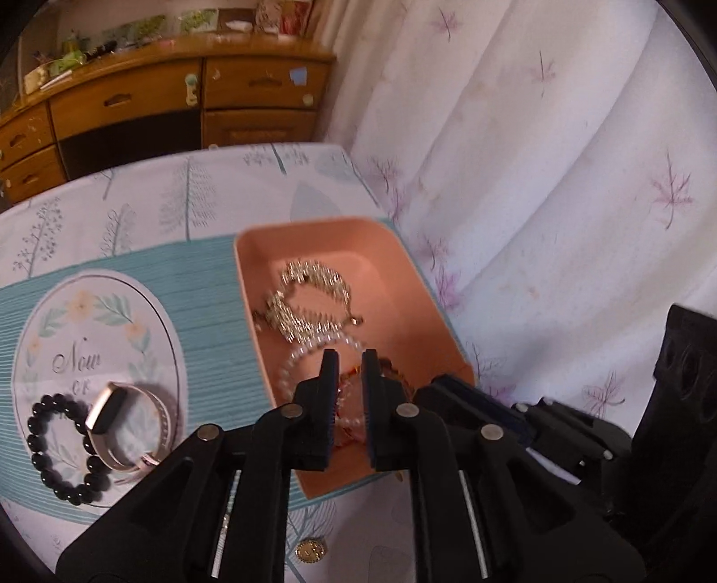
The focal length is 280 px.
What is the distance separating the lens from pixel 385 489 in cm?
15.4

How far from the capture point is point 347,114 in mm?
581

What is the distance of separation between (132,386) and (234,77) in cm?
72.6

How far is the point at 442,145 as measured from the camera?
35.4 cm

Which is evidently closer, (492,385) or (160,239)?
(160,239)

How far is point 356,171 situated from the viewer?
346 mm

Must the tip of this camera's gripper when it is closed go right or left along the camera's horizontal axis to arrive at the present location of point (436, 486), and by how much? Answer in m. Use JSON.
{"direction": "right", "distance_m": 0.019}

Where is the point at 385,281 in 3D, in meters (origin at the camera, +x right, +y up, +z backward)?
(0.030, 0.001, -0.246)

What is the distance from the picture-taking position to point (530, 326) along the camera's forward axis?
0.277 meters

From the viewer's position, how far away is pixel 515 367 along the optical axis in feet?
1.054

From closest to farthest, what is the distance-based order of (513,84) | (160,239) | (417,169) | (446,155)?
1. (160,239)
2. (513,84)
3. (446,155)
4. (417,169)

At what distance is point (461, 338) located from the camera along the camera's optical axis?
0.377 m

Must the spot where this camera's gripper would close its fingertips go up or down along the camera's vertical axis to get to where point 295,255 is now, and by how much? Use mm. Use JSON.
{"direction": "up", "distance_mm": 58}

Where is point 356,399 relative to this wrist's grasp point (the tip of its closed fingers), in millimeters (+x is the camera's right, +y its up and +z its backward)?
(3, -45, -46)

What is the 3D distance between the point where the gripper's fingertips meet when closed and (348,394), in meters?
0.067

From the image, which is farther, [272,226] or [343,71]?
[343,71]

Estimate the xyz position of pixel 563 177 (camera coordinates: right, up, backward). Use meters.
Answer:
(0.224, 0.111, -0.211)

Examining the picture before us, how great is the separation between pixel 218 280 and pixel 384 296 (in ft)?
0.469

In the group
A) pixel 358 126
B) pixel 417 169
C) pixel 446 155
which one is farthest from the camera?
pixel 358 126

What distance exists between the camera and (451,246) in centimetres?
46.5

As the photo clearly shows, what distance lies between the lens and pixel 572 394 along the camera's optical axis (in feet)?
0.860

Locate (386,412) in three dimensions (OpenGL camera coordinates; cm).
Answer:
(1.1, -4.0, -7.7)

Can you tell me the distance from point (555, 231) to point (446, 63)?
30.9 cm

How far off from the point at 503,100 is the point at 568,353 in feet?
1.059

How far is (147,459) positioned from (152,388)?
0.052 meters

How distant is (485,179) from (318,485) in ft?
1.260
